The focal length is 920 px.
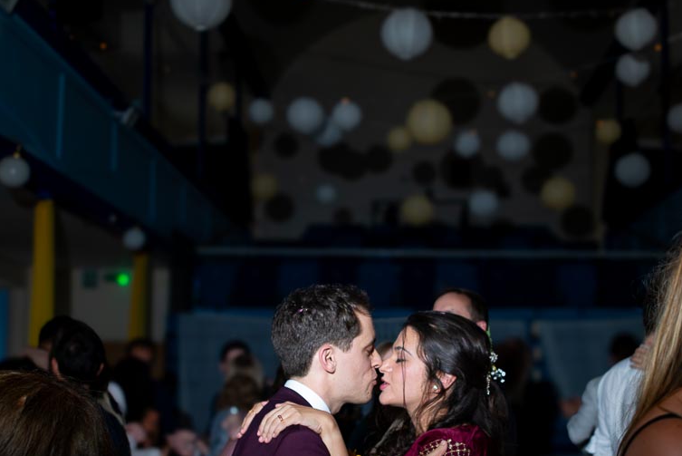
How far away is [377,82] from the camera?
586 inches

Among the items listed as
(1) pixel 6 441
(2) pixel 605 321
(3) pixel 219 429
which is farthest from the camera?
(2) pixel 605 321

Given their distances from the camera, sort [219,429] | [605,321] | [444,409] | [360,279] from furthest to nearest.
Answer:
1. [360,279]
2. [605,321]
3. [219,429]
4. [444,409]

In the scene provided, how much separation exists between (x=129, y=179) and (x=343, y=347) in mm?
6688

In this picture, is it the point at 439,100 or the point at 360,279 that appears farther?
the point at 439,100

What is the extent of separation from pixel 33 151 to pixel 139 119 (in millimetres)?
2420

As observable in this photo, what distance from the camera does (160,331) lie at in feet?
41.2

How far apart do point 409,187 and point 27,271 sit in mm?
5822

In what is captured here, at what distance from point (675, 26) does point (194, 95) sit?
6676 millimetres

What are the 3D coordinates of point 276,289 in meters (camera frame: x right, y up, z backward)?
(-0.76, -0.75, -11.06)

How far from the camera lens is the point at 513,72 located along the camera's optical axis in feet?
48.4

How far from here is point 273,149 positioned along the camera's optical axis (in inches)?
586

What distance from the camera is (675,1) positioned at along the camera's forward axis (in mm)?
10966

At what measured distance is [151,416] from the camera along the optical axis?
229 inches

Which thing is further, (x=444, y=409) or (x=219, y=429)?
(x=219, y=429)

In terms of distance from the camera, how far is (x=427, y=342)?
2.33 meters

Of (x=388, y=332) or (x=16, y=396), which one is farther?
(x=388, y=332)

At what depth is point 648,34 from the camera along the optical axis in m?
7.98

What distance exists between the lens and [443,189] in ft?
47.9

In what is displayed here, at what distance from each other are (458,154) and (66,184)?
748cm

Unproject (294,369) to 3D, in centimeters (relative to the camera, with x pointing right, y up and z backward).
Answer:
(-10, -33, -210)

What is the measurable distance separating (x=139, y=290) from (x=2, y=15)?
13.2 ft

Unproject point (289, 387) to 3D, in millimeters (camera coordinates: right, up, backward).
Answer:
(-115, -360, -2065)
